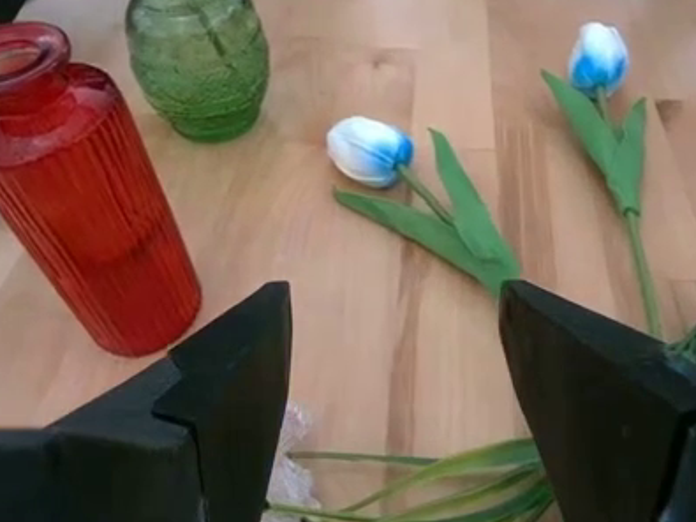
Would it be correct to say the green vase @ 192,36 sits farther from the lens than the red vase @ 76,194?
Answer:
yes
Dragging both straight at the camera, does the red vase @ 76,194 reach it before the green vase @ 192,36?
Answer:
yes
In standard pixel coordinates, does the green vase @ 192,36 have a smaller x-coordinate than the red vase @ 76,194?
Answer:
no
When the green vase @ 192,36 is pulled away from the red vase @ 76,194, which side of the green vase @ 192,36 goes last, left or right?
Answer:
left
